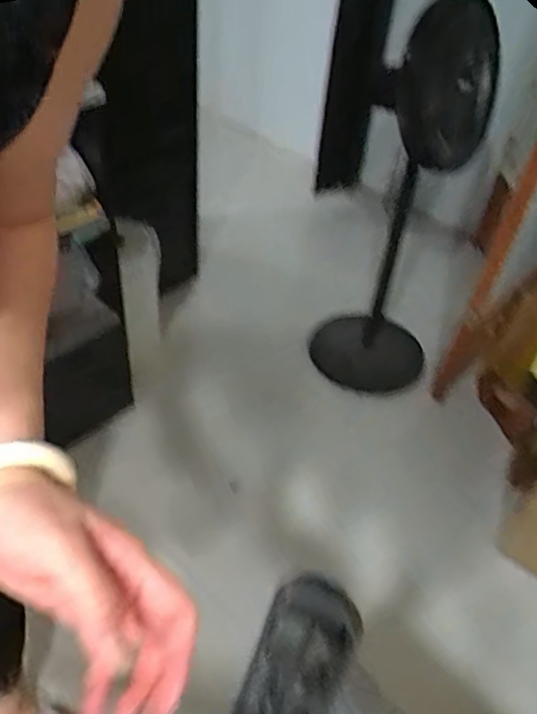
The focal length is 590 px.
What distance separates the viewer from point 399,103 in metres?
1.176

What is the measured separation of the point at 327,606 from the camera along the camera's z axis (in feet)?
0.578

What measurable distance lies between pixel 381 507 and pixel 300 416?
0.326 meters

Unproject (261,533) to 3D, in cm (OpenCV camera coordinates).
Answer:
(-1.7, 45.1, 151.2)

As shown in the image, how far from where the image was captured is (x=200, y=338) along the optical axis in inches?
73.10

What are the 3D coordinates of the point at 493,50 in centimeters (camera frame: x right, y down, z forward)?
(40.9, -55.8, 108.9)

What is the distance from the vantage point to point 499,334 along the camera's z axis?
116.5 centimetres

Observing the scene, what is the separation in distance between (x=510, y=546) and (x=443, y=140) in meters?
0.794

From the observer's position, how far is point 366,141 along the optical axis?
73.64 inches

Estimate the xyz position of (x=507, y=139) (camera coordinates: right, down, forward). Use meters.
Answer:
(0.587, -0.534, 1.467)

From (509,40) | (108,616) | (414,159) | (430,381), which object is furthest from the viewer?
(509,40)

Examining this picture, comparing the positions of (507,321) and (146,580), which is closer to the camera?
(146,580)

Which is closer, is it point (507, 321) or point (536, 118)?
point (507, 321)

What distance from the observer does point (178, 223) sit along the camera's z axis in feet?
5.001

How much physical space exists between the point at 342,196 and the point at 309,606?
1.696 metres

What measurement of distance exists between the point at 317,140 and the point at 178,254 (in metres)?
0.657

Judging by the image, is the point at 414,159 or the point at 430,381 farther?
the point at 430,381

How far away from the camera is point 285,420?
1649mm

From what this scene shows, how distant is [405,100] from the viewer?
116.0cm

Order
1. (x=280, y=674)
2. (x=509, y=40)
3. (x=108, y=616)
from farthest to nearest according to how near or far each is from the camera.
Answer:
(x=509, y=40) > (x=108, y=616) > (x=280, y=674)

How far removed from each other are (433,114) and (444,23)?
221 millimetres

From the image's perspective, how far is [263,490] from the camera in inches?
62.10

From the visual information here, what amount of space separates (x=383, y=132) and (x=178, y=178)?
27.30 inches
